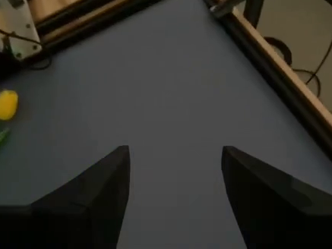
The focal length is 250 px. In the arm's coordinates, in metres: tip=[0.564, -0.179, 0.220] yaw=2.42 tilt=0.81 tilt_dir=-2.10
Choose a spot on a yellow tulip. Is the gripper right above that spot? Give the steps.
Yellow tulip: at (3, 105)
Where the gripper would land: (198, 200)
Offset right in the picture ≈ -0.280 m
Offset up in the picture ≈ 0.135 m
Picture right, in the arm's axes = (cos(yaw), sin(yaw)) = (cos(2.42), sin(2.42)) = (-0.751, 0.661)
Picture up, in the arm's axes = (-sin(yaw), cos(yaw)) = (-0.661, -0.751)
Move = offset right · picture right + offset up · picture up = -0.280 · (-0.751, 0.661) + 0.135 · (-0.661, -0.751) = (0.121, -0.286) m
Target = tip + move = (0.564, -0.179) + (0.121, -0.286) = (0.685, -0.465) m
Length of the move = √(0.121² + (-0.286)²) = 0.311 m
Lined up (within 0.02 m)? 0.311 ≥ 0.02, so no
